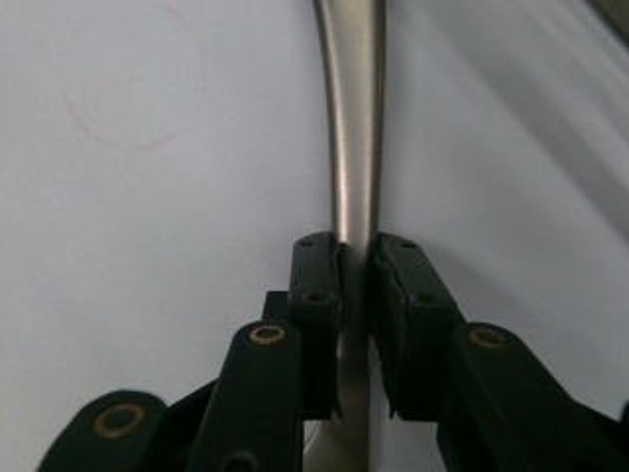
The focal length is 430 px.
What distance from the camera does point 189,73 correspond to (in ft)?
0.36

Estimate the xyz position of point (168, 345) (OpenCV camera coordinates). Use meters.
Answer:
(-0.039, 0.029, 0.112)

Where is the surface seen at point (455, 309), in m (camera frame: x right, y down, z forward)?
(0.023, 0.012, 0.069)

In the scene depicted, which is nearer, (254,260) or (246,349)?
(246,349)

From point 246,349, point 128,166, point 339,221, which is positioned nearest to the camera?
point 246,349

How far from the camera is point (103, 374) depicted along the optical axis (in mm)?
113

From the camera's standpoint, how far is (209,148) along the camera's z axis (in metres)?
0.11

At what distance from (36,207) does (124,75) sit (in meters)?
0.04

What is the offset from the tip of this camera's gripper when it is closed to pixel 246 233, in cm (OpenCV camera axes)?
(-2.5, -0.7, -0.2)

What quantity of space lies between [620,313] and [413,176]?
0.06 m

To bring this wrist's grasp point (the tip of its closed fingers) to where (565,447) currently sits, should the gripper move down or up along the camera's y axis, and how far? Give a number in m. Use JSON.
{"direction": "down", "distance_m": 0.017}

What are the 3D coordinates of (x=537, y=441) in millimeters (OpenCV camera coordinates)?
(25, 23, 48)

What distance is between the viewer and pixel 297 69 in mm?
109

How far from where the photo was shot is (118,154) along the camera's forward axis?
11.2cm

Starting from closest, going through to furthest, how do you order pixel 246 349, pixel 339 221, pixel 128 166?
pixel 246 349, pixel 339 221, pixel 128 166

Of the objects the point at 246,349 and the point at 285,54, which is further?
the point at 285,54

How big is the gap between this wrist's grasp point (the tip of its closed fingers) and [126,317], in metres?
0.06

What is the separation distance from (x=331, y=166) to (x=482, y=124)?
0.134ft

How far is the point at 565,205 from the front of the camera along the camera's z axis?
0.350 ft

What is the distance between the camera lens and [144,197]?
0.11 metres

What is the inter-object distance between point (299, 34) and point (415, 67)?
31 mm

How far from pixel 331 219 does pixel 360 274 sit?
0.048 feet

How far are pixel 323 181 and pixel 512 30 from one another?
0.06m

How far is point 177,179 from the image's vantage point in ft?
0.36

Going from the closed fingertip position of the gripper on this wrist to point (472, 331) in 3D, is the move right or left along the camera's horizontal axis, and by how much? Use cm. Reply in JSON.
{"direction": "right", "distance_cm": 1.8}

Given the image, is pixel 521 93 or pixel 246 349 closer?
pixel 246 349

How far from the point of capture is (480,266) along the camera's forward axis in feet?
0.35
